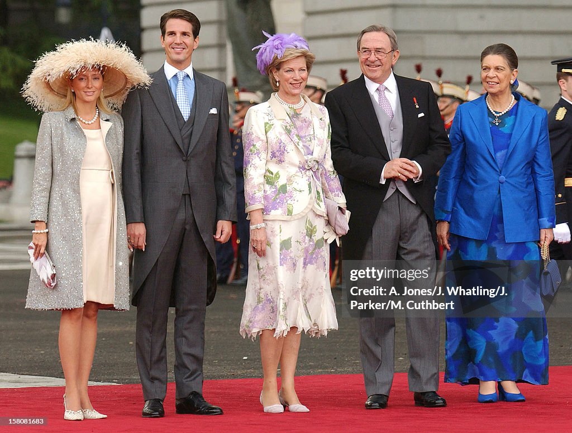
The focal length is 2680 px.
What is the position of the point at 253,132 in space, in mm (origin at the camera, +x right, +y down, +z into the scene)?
(-175, -451, 14391)

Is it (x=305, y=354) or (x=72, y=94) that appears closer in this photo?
(x=72, y=94)

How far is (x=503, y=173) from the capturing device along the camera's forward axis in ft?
49.4

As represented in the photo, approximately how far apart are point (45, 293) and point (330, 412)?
1650 mm

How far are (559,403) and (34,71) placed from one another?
3.38m

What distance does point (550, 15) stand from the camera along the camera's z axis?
4181cm

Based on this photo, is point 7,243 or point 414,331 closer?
point 414,331

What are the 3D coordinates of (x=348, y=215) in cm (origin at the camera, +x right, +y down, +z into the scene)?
(35, -1, 1484)

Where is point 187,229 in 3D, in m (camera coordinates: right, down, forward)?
(-0.52, 0.07, 14.24)

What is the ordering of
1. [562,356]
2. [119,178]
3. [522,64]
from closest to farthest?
[119,178]
[562,356]
[522,64]

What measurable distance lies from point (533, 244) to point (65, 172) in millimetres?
2926

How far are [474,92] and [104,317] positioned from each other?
21.0 ft

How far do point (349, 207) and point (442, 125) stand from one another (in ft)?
2.30

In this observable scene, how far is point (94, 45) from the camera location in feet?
46.3

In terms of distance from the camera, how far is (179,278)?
566 inches

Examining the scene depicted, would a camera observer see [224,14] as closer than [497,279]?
No

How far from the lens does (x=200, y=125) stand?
46.9 ft

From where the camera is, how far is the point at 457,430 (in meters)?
12.8

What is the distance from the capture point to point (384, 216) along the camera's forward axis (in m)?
14.8

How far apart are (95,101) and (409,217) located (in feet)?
6.22

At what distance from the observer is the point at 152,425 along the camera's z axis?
13219mm

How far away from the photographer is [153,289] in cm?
1423

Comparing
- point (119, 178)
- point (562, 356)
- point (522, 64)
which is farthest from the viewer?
point (522, 64)
